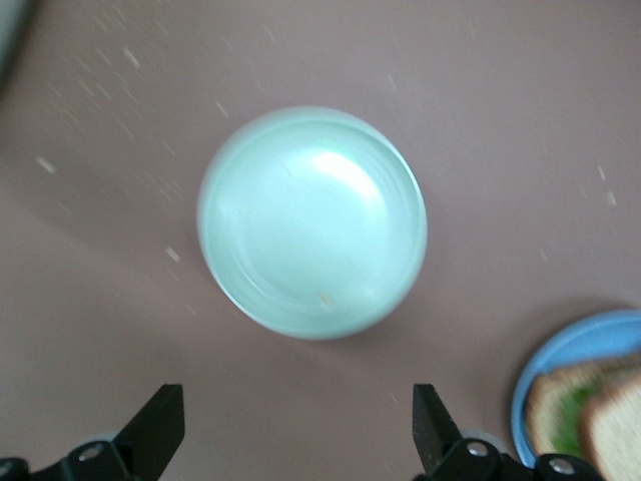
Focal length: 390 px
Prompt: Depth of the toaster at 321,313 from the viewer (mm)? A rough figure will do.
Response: not in this picture

Prompt: Judging from the image, how far is the green plate at 312,220 from the surface at 177,274 (mm)? A rough figure will do.
Response: 146

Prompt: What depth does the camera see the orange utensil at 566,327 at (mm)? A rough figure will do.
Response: can't see any orange utensil

Prompt: Find a blue plate. Give the pixel, then the depth in mm.
Response: 562,361, 361 millimetres

Prompt: What distance separates the surface at 227,93 from the surface at 218,36 (mm)? A rough figure will do.
Response: 51

